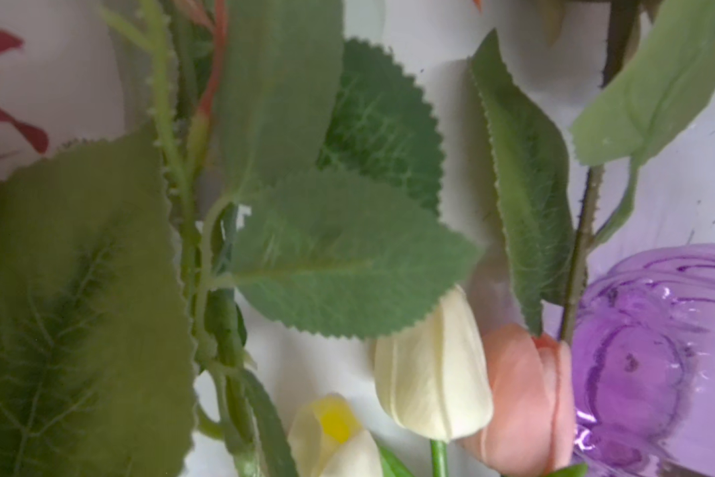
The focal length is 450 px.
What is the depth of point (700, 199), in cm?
19.9
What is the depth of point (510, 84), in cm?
14.8
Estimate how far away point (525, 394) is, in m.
0.13
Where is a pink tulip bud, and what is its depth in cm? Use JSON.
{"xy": [528, 397], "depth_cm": 13.1}
